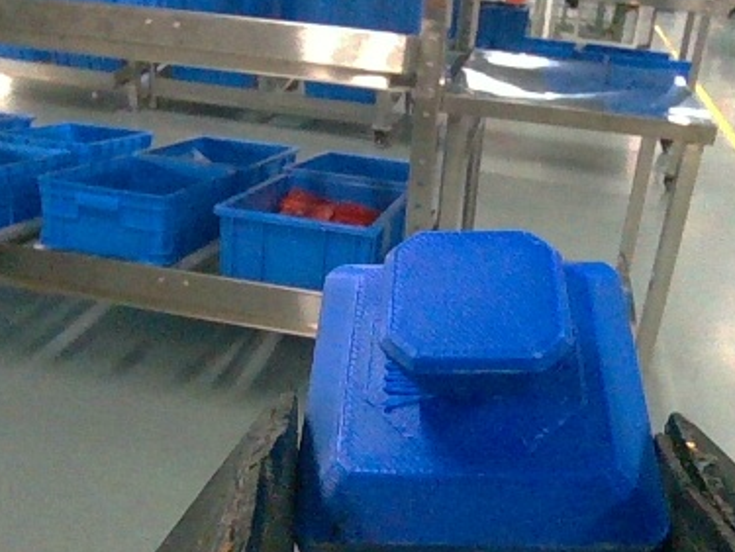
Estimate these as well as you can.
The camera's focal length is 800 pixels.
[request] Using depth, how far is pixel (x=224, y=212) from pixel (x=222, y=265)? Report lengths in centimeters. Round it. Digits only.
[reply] 13
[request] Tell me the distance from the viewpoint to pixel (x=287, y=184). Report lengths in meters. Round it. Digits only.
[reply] 2.10
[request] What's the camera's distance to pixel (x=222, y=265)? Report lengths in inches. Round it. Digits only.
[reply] 68
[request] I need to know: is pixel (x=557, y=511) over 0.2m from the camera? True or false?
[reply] false
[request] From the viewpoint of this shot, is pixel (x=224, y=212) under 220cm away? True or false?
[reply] true
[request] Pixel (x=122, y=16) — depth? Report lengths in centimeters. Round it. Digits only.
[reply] 151
